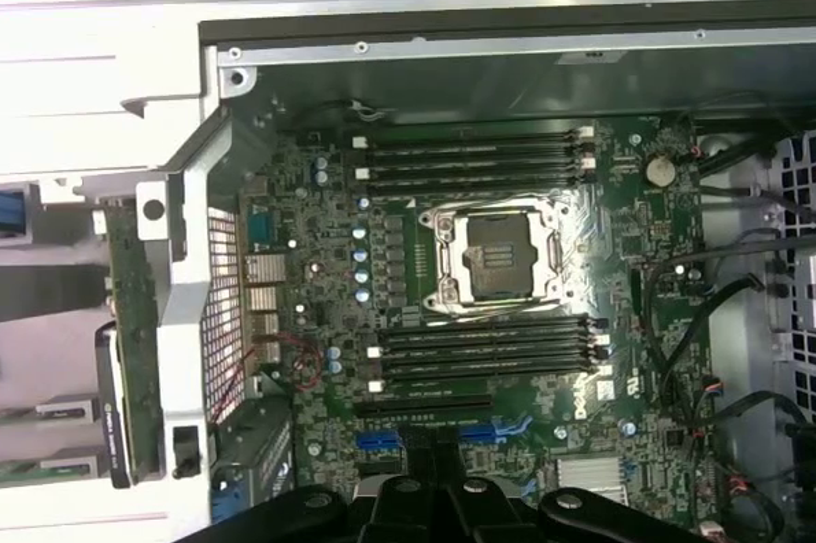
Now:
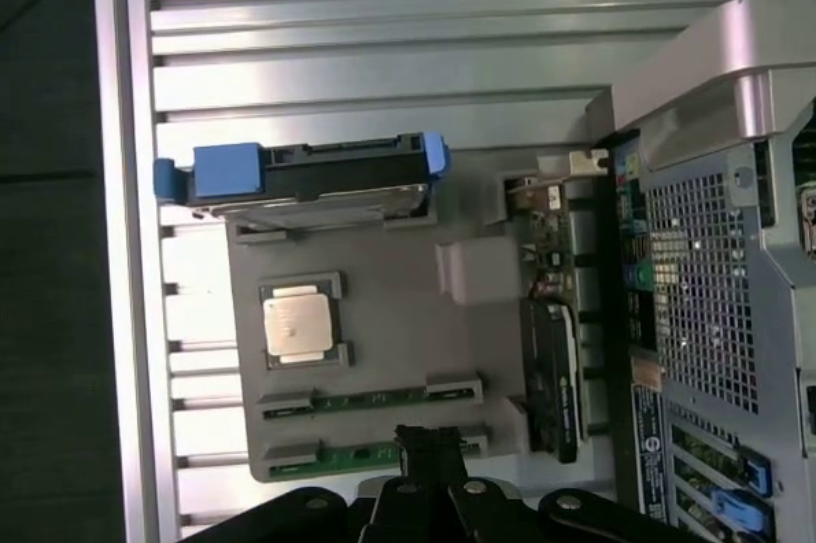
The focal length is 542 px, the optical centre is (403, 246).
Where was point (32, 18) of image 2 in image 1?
out of view
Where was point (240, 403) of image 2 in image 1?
out of view
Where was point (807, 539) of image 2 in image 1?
out of view
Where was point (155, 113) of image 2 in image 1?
out of view
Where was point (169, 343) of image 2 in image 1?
out of view
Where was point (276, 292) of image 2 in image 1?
out of view
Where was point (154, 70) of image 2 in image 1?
out of view
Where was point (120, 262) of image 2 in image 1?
out of view
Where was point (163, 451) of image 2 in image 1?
out of view
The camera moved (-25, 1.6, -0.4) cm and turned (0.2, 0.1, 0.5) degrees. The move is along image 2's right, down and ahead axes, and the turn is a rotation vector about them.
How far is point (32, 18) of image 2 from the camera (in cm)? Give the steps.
Match in image 1: out of view, so can't triangulate
Depth: about 125.0 cm
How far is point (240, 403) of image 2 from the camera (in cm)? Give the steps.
Match in image 1: out of view, so can't triangulate
Depth: about 37.1 cm
